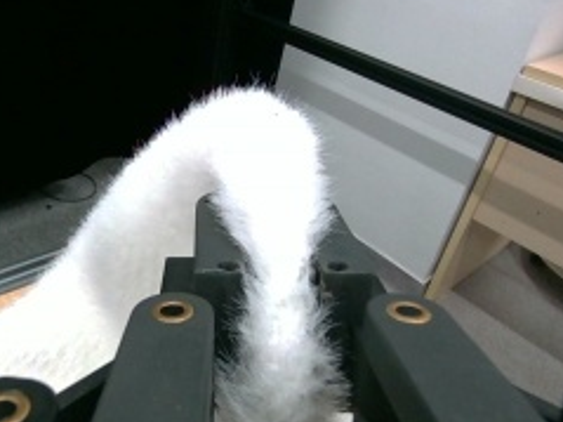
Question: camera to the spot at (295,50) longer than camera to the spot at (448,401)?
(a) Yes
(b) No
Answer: (a)

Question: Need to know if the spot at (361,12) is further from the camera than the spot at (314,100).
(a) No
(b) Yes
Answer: (a)

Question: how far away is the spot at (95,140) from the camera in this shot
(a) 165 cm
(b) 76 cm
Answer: (a)

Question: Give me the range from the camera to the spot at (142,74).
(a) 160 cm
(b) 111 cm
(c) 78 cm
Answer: (a)

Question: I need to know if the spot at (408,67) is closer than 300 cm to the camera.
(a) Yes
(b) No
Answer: (a)

